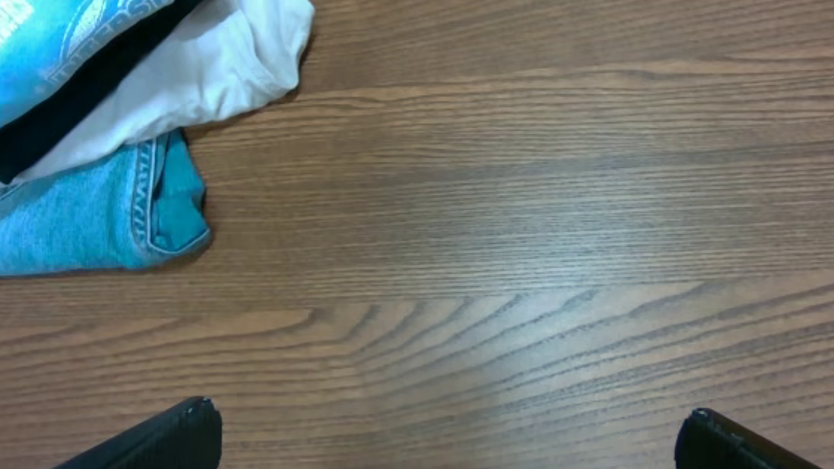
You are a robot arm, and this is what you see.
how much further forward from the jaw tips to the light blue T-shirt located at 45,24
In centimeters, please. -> 19.0 cm more.
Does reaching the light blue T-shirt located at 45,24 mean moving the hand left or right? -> Hmm, left.
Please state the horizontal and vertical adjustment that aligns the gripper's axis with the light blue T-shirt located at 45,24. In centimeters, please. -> It's 20.0 cm to the left and 7.0 cm up.
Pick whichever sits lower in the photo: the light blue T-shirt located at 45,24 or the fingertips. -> The fingertips are lower in the photo.
